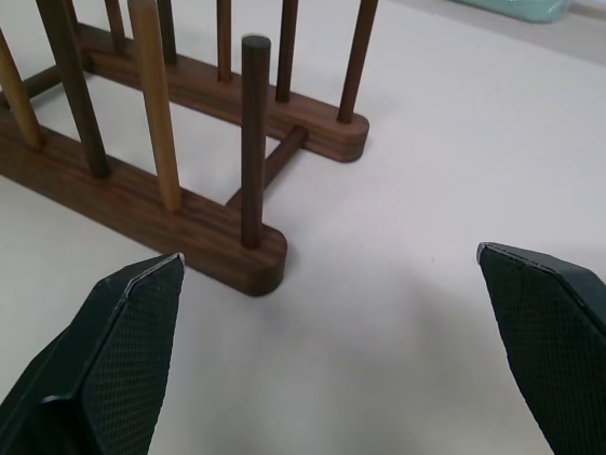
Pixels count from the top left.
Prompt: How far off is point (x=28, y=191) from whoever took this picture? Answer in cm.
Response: 19.5 cm or so.

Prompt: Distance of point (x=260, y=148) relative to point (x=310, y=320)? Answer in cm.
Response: 6.6 cm

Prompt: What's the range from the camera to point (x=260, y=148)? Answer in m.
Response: Looks like 0.139 m.

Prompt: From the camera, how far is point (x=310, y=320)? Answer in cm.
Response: That's 16.0 cm.

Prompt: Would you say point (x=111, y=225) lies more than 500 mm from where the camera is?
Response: no

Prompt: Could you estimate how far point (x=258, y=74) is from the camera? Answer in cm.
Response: The depth is 12.1 cm.

